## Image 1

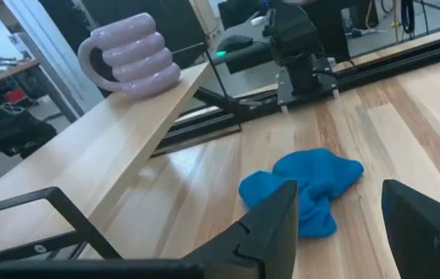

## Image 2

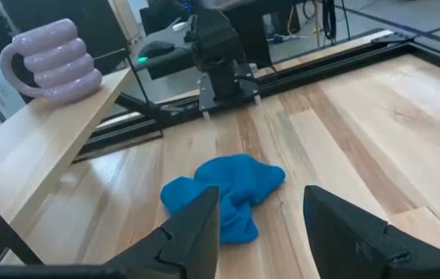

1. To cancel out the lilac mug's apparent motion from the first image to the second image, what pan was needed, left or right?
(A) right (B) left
(B)
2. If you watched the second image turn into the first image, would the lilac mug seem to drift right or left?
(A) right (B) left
(A)
